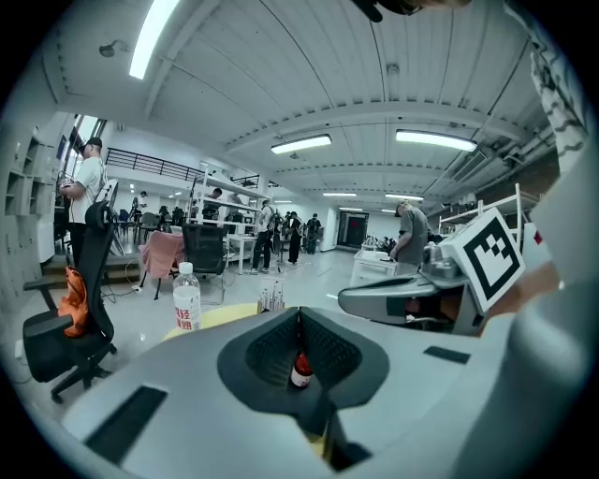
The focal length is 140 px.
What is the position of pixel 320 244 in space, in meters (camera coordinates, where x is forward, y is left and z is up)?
(4.976, -0.744, -0.200)

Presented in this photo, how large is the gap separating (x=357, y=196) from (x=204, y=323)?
5.271 metres

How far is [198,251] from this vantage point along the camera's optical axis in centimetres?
142.3

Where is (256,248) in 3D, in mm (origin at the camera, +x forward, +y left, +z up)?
(2739, 850, -187)

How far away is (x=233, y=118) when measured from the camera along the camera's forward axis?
190.1 cm

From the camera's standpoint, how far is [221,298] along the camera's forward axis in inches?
64.67

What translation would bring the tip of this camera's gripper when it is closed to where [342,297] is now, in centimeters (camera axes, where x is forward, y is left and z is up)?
(4.5, -4.2, -1.5)

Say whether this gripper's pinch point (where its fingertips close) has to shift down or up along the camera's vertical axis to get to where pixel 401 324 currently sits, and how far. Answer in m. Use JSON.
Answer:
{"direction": "down", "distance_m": 0.029}

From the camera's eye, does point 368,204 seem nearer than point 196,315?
No

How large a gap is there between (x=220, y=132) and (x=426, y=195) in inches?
240.30

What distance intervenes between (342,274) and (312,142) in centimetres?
304.3

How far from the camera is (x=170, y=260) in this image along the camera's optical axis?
1.341 metres

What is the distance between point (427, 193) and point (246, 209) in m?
5.499

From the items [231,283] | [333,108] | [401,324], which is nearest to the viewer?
[401,324]

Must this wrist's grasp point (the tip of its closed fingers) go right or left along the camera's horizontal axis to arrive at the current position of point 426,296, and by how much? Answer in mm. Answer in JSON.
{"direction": "right", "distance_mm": 102}

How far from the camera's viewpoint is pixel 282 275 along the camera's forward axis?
292.6 centimetres

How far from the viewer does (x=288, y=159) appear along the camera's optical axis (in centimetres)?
341.4

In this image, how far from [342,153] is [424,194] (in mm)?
3460

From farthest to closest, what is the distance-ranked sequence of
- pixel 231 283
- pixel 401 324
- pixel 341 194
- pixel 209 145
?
pixel 341 194, pixel 209 145, pixel 231 283, pixel 401 324

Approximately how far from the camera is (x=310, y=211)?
4.967 metres

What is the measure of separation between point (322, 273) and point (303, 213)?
246.2 centimetres

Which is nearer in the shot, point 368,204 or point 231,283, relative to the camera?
point 231,283

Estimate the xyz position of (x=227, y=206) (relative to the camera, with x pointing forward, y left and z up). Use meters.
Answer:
(2.957, 1.623, 0.744)

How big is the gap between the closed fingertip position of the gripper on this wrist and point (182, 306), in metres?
0.315

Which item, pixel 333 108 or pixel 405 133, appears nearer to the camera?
pixel 405 133

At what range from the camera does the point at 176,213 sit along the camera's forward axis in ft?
14.151

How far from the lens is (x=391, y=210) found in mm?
4509
